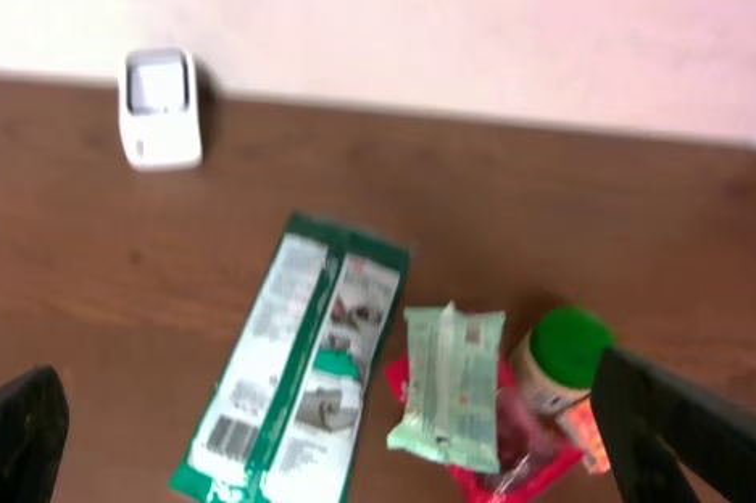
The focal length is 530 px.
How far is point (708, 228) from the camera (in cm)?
61.8
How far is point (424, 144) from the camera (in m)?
0.681
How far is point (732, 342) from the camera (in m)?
0.528
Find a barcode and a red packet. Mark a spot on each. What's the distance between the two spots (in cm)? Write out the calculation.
Barcode: at (232, 436), depth ≈ 44.0 cm
Red packet: at (537, 455), depth ≈ 42.9 cm
Offset across the image ≈ 25.4 cm
Depth offset = 44.0 − 42.9 = 1.1 cm
Distance = √(offset across the image² + depth offset²) = √(25.4² + 1.1²) = 25.4 cm
